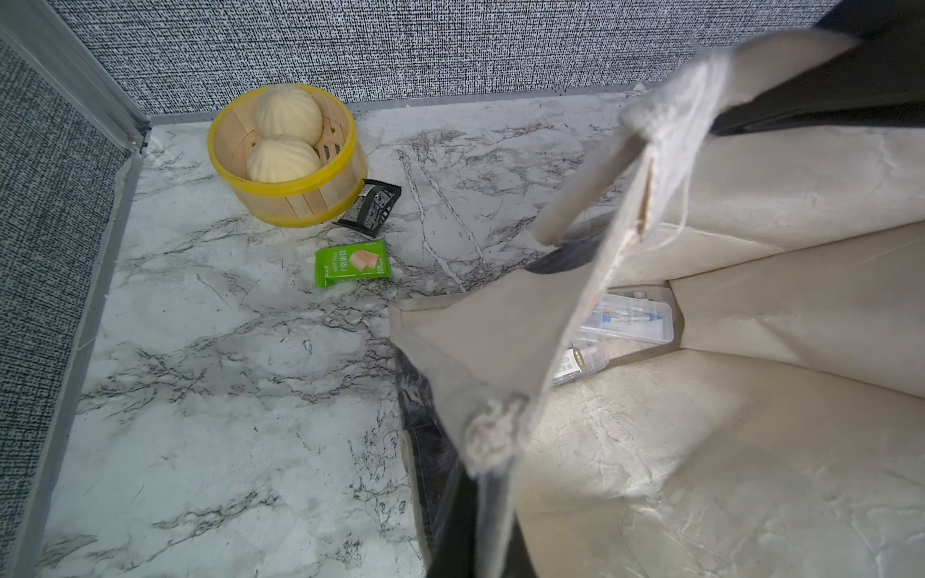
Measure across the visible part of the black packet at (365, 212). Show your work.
Actual span ≈ 7.0 cm
Endpoints: (354, 230), (384, 182)
Span in the image = √((384 - 354)² + (230 - 182)²) = 57 px
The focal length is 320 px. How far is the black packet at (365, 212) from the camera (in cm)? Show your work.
Depth = focal length · actual span / span in the image = 320 · 7.0 / 57 = 39.3 cm
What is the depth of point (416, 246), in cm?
39.7
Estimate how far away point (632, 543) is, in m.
0.244
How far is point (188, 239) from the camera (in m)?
0.377
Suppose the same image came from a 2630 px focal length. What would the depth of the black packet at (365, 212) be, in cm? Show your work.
Depth = focal length · actual span / span in the image = 2630 · 7.0 / 57 = 323.0 cm
